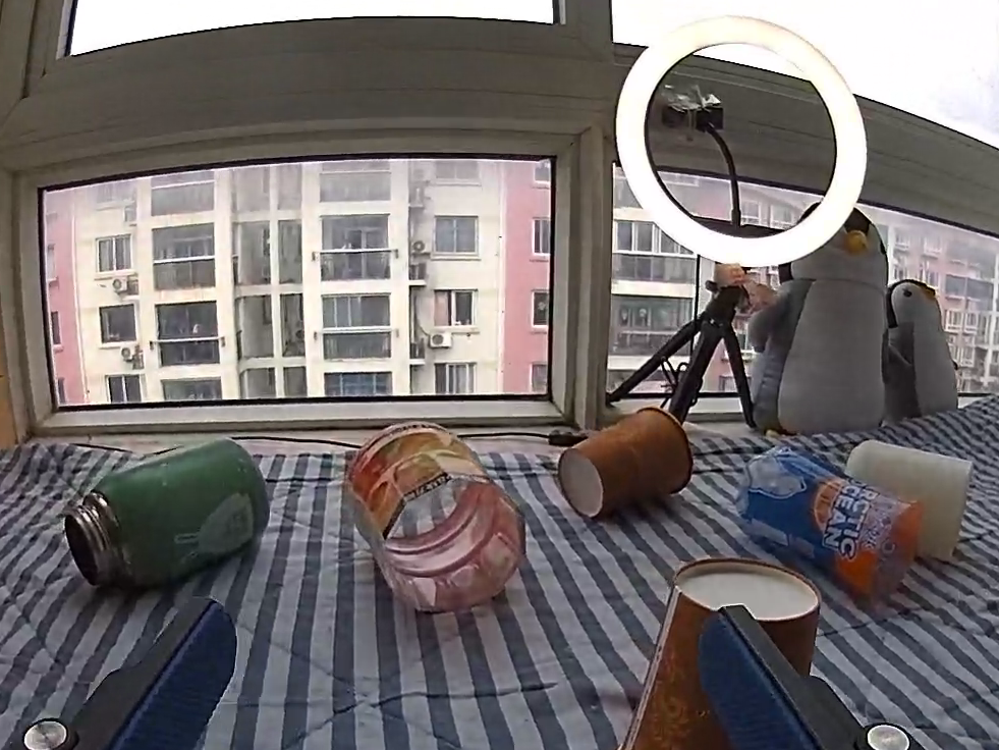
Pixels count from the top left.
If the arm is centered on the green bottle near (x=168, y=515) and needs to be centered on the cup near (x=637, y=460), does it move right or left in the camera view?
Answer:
right
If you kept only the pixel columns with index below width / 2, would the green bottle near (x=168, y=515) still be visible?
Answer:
yes
